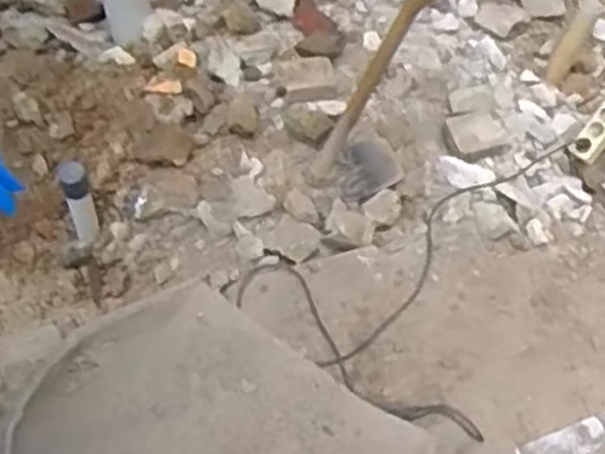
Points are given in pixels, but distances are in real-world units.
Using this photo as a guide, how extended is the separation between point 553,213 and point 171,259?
861 millimetres

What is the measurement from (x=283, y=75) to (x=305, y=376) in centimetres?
118.6

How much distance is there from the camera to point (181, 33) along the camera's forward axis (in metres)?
2.245

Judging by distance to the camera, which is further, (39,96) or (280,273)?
(39,96)

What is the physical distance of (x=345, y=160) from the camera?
1936mm

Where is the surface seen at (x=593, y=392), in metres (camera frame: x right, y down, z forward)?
(0.552, 0.315, 1.580)

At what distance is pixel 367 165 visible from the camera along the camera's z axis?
6.353ft

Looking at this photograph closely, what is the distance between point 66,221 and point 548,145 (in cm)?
114.4

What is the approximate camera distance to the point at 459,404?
1566 millimetres

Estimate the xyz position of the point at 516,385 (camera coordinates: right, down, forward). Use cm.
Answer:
(40.8, 30.1, 159.2)

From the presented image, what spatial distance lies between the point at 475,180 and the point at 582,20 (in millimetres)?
571

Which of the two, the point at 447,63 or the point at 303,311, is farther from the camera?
the point at 447,63

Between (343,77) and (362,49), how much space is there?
0.298 feet

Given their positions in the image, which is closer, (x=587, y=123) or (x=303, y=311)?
(x=303, y=311)

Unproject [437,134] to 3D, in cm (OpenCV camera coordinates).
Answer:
(32.4, -22.3, 199.1)

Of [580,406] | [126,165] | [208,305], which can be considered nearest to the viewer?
[208,305]

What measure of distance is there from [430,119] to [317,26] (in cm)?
40.4

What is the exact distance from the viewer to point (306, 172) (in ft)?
6.326

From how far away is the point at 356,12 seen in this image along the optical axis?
2307mm

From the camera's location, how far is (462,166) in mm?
1912

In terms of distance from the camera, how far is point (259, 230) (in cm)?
184.1

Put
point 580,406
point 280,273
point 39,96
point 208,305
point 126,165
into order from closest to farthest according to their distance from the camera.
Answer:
point 208,305, point 580,406, point 280,273, point 126,165, point 39,96

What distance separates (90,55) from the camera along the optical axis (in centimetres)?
218.1
